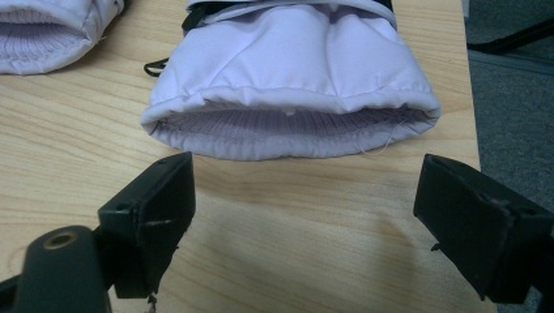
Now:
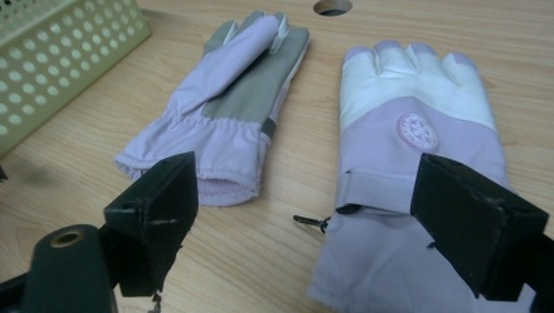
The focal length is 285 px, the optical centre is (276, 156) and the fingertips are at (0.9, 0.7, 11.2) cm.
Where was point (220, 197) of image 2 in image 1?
[45, 59]
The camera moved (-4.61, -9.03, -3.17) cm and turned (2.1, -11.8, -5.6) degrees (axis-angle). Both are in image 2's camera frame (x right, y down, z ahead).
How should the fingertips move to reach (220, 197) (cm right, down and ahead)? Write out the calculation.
In image 1: (45, 59)
Lens distortion: small
With the camera's turn undone = (45, 59) rotated by (-2.1, 11.8, 5.6) degrees = (139, 65)
Shift in y = 65 − 197 = -132 px
Pixels from centre = 65 − 156 = -91 px
Depth = (focal length × move down − pixels from centre × move ahead) ÷ shift = (285 × (-9.03) − (-91) × (-3.17)) ÷ (-132) = (-2573.55 − 288.47) ÷ (-132) = -2862.02 ÷ (-132) = 21.7 cm
Right of the camera = (x − centre x) × depth ÷ focal length = (220 − 276) × 21.7 ÷ 285 = -4.3 cm
Down from the camera = (y − centre y) × depth ÷ focal length = (197 − 156) × 21.7 ÷ 285 = 3.1 cm
From the fingertips = (right, down, depth) − fingertips = (-4.3, 3.1, 21.7) − (0.9, 0.7, 11.2) = (-5.2, 2.4, 10.5) cm
Between the fingers? no
